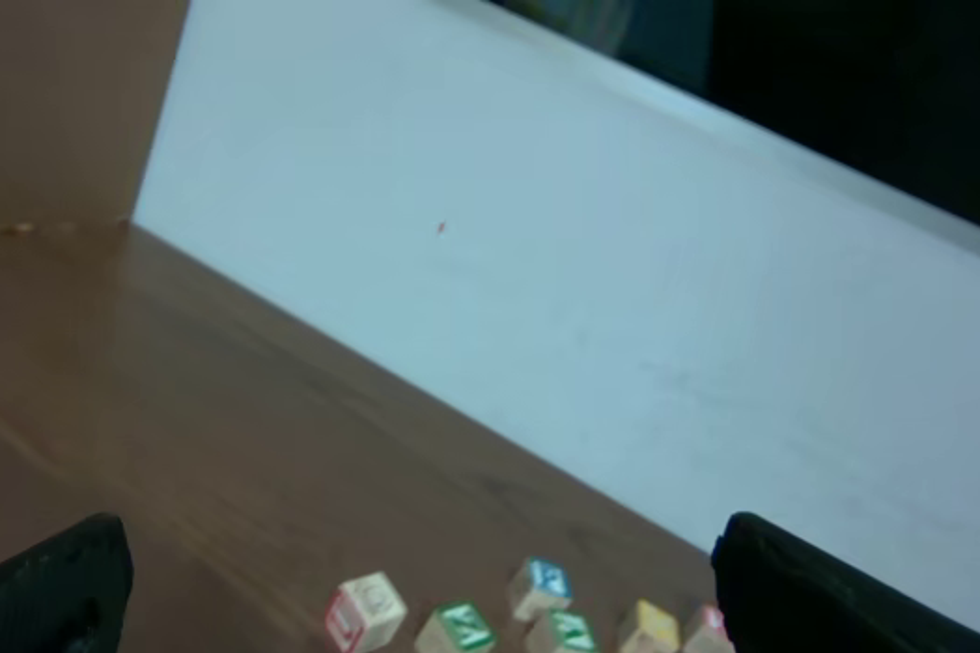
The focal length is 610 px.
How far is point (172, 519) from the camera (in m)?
0.369
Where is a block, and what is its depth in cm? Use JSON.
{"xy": [366, 609], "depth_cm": 33.1}
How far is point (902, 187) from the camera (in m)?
0.516
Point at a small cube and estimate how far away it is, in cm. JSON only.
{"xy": [560, 642], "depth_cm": 37.3}
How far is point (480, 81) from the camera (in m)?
0.571
